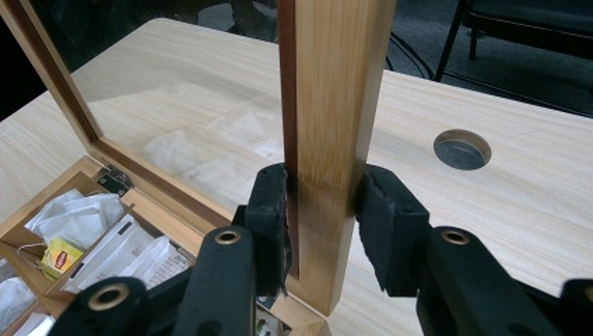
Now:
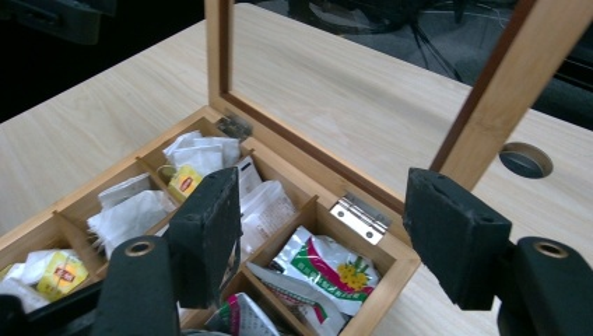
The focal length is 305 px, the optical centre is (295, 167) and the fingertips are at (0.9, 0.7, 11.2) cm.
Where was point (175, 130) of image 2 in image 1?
[45, 195]
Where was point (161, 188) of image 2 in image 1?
[24, 273]
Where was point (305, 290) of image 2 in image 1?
out of view
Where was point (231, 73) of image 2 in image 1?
[92, 118]
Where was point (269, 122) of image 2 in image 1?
[143, 171]
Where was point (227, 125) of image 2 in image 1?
[108, 177]
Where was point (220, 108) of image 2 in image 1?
[97, 157]
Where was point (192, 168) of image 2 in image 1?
[64, 240]
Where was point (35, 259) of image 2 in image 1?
out of view
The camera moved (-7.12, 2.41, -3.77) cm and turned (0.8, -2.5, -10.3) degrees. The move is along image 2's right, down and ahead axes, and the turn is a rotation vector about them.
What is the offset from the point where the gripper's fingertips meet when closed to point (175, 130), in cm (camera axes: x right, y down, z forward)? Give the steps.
Same point in image 1: (45, 195)
Lens distortion: small
Without the rotation = (45, 195) rotated by (-0.8, 2.5, 10.3) degrees = (65, 156)
Shift in x = 65 - 175 = -110 px
Pixels from centre = 65 - 295 = -230 px
Depth = (focal length · move right - pixels from centre · move ahead) / shift = (305 · (-7.12) - (-230) · (-3.77)) / (-110) = (-2171.6 - 867.1) / (-110) = -3038.7 / (-110) = 27.6 cm
Right of the camera = (x - centre x) · depth / focal length = (175 - 295) · 27.6 / 305 = -10.9 cm
Down from the camera = (y - centre y) · depth / focal length = (130 - 167) · 27.6 / 305 = -3.3 cm
From the fingertips = (right, down, depth) - fingertips = (-10.9, -3.3, 27.6) - (0.9, 0.7, 11.2) = (-11.8, -4.0, 16.4) cm
Is that point where the fingertips would close? no
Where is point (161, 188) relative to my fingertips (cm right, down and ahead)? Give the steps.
Same point in image 1: (24, 273)
Lens distortion: small
Without the rotation = (24, 273) rotated by (-0.8, 2.5, 10.3) degrees = (32, 226)
Shift in x = 32 - 161 = -129 px
Pixels from centre = 32 - 295 = -263 px
Depth = (focal length · move right - pixels from centre · move ahead) / shift = (305 · (-7.12) - (-263) · (-3.77)) / (-129) = (-2171.6 - 991.51) / (-129) = -3163.11 / (-129) = 24.5 cm
Right of the camera = (x - centre x) · depth / focal length = (161 - 295) · 24.5 / 305 = -10.8 cm
Down from the camera = (y - centre y) · depth / focal length = (188 - 167) · 24.5 / 305 = 1.7 cm
From the fingertips = (right, down, depth) - fingertips = (-10.8, 1.7, 24.5) - (0.9, 0.7, 11.2) = (-11.7, 1.0, 13.3) cm
Is that point where the fingertips would close? no
